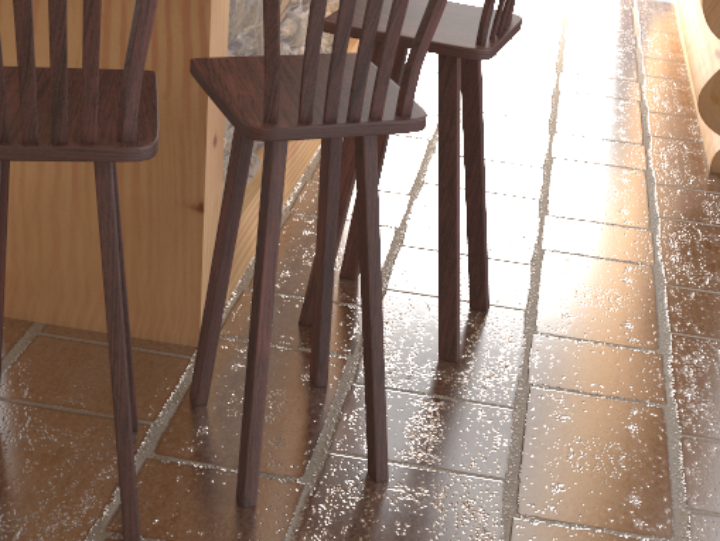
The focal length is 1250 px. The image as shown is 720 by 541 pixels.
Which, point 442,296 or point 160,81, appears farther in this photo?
point 442,296

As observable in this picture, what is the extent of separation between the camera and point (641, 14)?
6684 mm

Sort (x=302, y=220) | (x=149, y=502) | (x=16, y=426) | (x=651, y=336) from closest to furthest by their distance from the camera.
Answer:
(x=149, y=502) < (x=16, y=426) < (x=651, y=336) < (x=302, y=220)

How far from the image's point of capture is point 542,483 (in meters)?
2.86

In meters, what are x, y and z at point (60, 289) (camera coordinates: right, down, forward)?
(-0.76, 0.05, 3.27)

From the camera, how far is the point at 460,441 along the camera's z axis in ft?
9.79

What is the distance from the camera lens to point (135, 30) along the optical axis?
2.09 metres

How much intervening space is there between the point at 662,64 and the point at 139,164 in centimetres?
351

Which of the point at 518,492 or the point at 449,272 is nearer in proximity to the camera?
the point at 518,492

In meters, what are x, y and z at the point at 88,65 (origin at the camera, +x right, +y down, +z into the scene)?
(-0.45, -0.34, 2.11)

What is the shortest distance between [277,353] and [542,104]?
235 cm

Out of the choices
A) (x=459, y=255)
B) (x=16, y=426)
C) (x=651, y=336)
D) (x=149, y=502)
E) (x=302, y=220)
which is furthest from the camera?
(x=302, y=220)

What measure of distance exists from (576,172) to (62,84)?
109 inches

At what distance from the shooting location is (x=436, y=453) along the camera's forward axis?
115 inches

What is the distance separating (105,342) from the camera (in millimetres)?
3266

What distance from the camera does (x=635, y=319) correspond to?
359 cm

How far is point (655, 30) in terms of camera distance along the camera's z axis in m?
6.42

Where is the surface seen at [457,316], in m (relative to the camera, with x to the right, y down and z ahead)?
(0.25, 0.12, 3.26)

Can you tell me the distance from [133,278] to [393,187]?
1.32 metres

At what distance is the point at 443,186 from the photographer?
314 cm

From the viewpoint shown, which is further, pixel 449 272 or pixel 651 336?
pixel 651 336

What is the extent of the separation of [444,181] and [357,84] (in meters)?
0.81

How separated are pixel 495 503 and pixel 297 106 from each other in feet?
3.24
